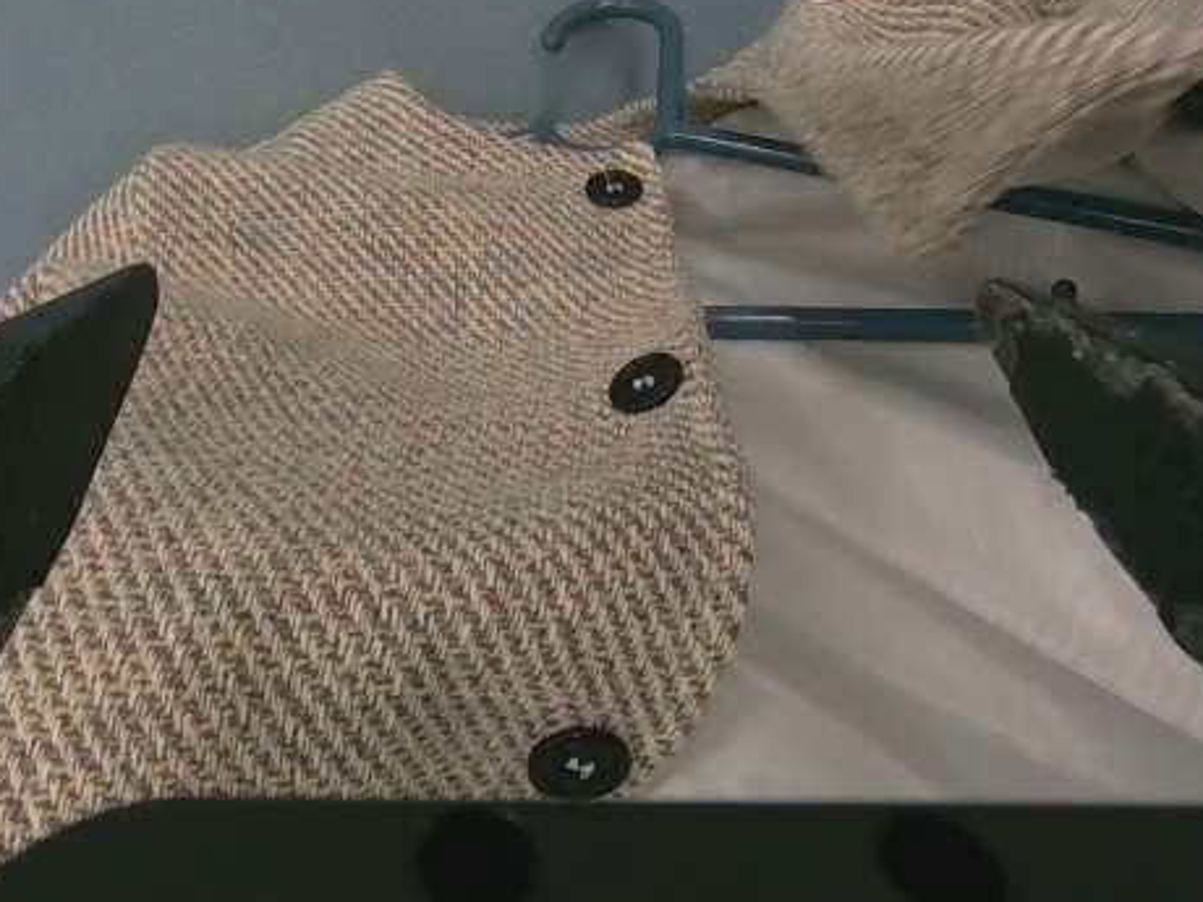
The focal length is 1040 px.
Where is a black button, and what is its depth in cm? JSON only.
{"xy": [576, 762], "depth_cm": 18.1}
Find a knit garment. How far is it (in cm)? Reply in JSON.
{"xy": [430, 610], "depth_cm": 17.0}
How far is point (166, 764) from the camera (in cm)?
16.0
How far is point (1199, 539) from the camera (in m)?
0.09
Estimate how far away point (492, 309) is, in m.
0.28
